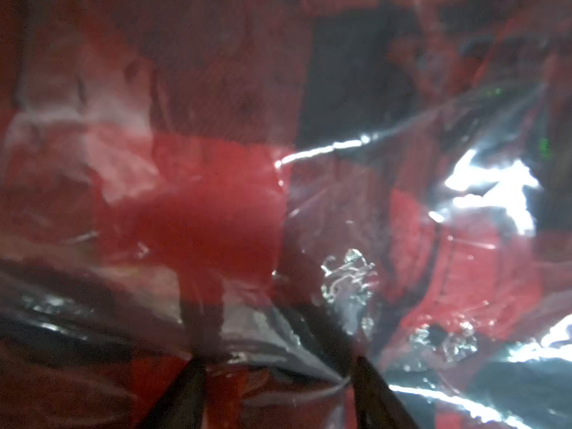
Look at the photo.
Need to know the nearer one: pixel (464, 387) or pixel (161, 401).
pixel (161, 401)
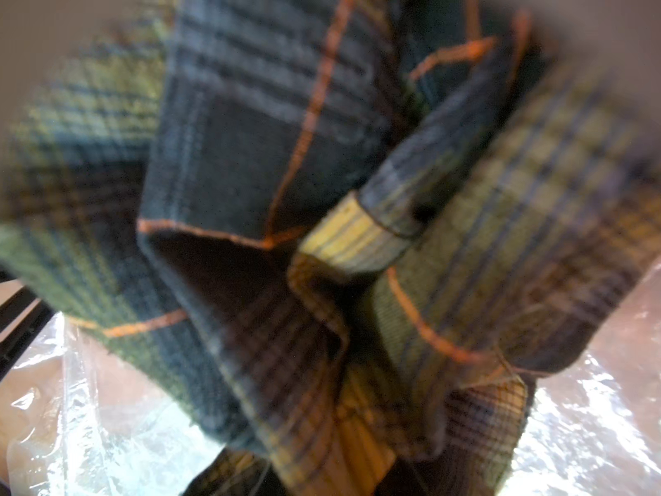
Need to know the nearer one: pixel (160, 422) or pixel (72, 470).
pixel (160, 422)
